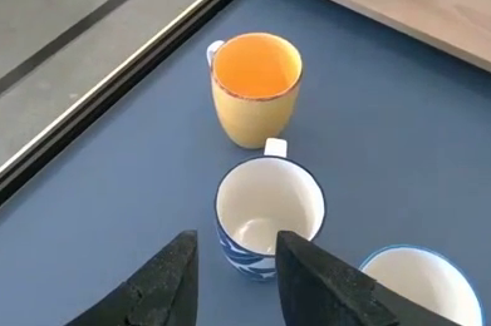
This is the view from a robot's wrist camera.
gripper has to go right for the orange mug at (256, 85)? Reply YES or NO.
Answer:
YES
remaining gripper advance to the orange mug at (256, 85)?
Answer:
327 millimetres
Along the gripper's pointing direction, how far is the fingertip plane from the blue white mug at (269, 213)?
Answer:
253 millimetres
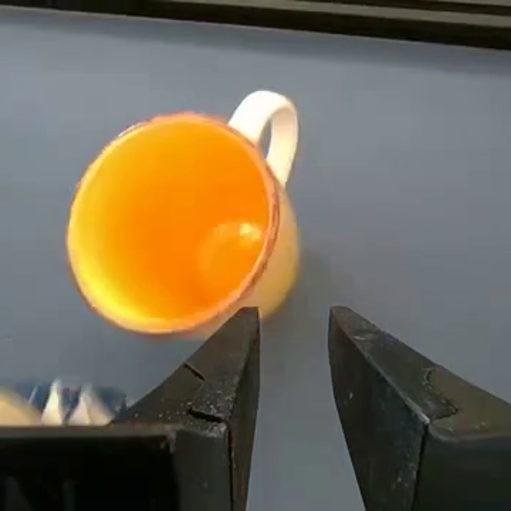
gripper has to go right for the orange mug at (176, 220)? Reply YES or NO.
Answer:
NO
remaining gripper advance to the orange mug at (176, 220)?
Answer:
126 millimetres
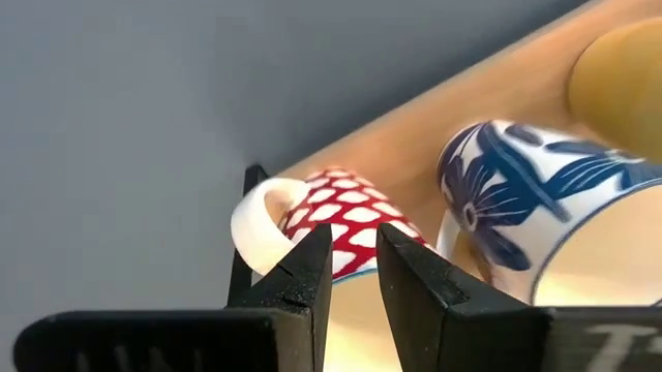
gripper has to go right for the blue-flowered mug at (517, 196)? Reply YES or NO.
Answer:
YES
remaining gripper advance to the white handle at (253, 221)?
Answer:
33 millimetres
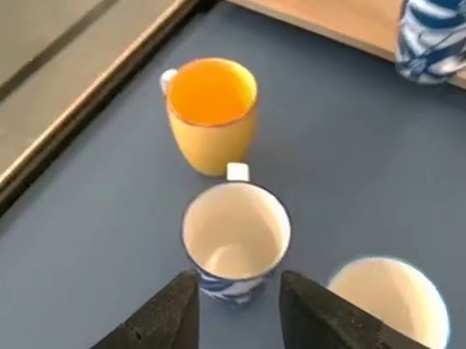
remaining gripper advance to the white mug at (234, 241)?
Answer:
268 millimetres
